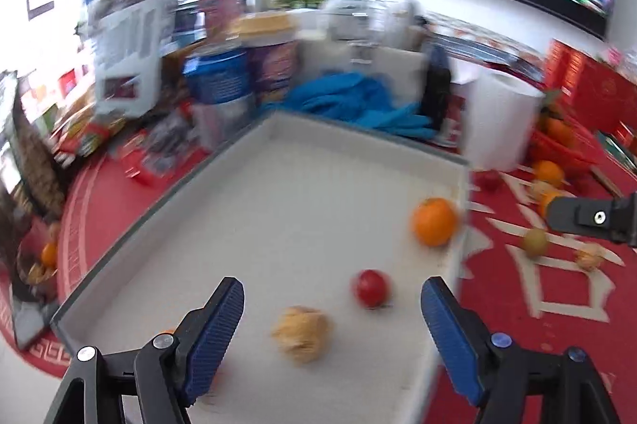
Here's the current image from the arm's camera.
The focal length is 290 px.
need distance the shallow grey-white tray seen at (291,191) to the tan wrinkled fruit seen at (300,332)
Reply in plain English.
It's about 5.5 in.

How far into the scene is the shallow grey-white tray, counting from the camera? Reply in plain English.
Its depth is about 10.0 in.

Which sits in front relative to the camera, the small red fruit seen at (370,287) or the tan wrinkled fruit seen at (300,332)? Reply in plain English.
That's the tan wrinkled fruit.

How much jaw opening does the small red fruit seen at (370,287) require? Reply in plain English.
Best guess: 1.0 in.

